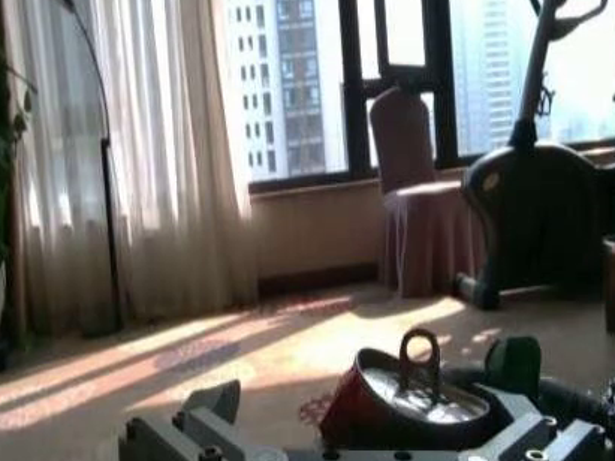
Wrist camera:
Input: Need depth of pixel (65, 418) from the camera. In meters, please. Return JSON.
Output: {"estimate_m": 1.673}
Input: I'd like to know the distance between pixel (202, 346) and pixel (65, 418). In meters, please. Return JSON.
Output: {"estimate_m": 0.673}
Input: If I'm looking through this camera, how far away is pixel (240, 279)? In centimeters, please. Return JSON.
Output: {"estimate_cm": 292.7}
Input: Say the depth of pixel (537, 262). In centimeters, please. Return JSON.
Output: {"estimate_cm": 227.2}
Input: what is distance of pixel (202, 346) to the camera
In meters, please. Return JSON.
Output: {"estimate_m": 2.249}
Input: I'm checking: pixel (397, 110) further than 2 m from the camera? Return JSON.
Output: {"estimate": true}
